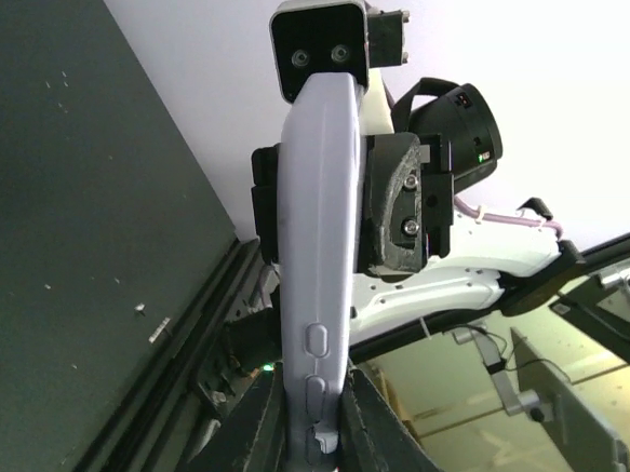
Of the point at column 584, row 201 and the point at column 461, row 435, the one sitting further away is the point at column 461, row 435.
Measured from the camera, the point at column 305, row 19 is 186 millimetres away.
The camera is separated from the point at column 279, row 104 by 712 millimetres.
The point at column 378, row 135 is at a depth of 194 millimetres.
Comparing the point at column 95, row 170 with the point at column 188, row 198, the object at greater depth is the point at column 188, row 198.
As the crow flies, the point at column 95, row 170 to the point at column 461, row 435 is 3220 millimetres.
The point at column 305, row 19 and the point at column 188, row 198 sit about 441 millimetres from each other.
